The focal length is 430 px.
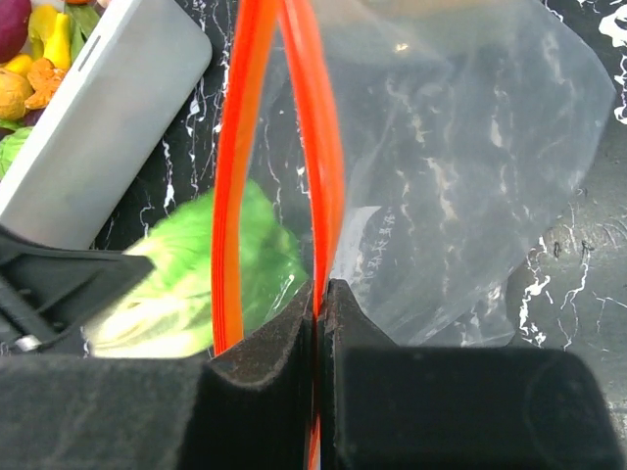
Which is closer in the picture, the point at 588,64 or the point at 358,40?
the point at 588,64

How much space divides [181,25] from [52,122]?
0.164 meters

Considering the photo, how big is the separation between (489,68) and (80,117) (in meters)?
0.388

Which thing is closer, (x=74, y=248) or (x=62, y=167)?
(x=62, y=167)

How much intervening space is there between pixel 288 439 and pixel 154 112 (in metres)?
0.482

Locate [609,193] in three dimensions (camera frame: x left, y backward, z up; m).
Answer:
(-0.241, -0.327, 0.034)

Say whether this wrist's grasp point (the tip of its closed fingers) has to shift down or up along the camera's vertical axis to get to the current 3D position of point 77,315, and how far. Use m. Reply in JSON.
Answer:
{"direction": "down", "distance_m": 0.037}

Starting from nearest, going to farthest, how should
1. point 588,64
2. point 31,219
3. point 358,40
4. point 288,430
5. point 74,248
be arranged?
point 288,430
point 588,64
point 358,40
point 31,219
point 74,248

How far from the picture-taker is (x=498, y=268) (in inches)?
14.01

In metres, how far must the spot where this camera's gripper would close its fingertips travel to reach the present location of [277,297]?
0.219

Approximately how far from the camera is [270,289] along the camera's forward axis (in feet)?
1.189

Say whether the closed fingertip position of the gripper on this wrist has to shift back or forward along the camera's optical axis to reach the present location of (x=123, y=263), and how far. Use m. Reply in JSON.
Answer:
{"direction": "forward", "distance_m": 0.172}

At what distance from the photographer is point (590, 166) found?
1.100 ft

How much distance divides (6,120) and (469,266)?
0.567 metres

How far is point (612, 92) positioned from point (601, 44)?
0.045 m

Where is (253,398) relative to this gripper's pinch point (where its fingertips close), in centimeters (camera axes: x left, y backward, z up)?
(1.0, 9.8, -0.1)

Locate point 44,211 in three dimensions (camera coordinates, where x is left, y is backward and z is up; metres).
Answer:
(0.278, -0.460, 0.024)

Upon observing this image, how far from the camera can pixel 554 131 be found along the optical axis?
0.351 m

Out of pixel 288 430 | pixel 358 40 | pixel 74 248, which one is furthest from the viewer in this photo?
pixel 74 248

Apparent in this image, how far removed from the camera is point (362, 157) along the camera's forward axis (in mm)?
422

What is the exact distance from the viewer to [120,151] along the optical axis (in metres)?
0.488

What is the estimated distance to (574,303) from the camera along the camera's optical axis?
32.7cm

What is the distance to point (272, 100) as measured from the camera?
1.563 feet

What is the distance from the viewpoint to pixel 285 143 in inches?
18.20

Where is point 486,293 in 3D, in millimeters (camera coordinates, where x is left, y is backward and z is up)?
(-150, -357, -51)

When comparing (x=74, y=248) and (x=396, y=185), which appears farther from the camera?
(x=74, y=248)

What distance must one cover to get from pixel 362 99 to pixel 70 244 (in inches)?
15.02
